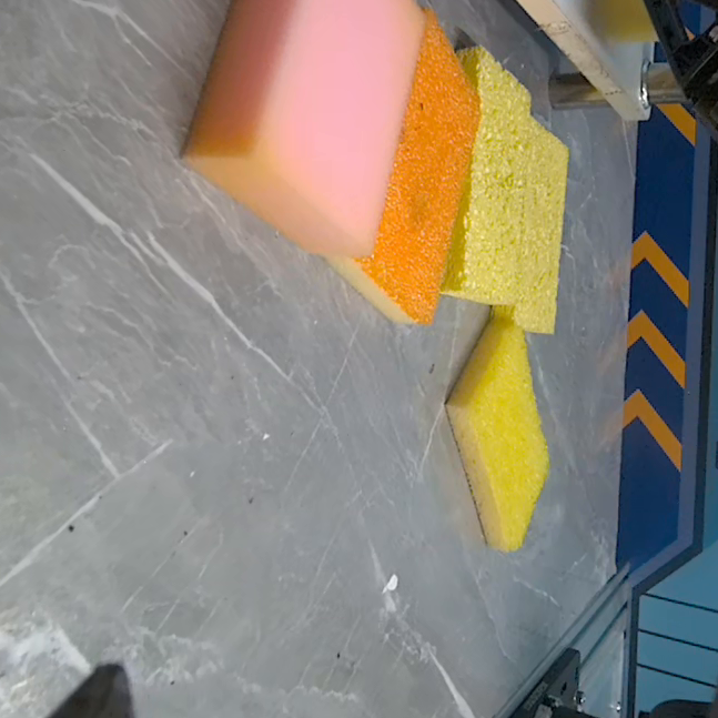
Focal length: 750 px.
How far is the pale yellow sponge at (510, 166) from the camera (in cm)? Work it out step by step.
True size: about 12.1 cm
Endpoints: (501, 305), (517, 81)
Size in pixels = sqrt((517 - 501)^2 + (305 - 81)^2) = 225 px
Distance = focal length * true size / size in pixels = 750 * 12.1 / 225 = 40.3 cm
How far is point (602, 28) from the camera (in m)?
0.389
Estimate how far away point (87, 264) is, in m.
0.204
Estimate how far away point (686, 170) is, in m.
0.812
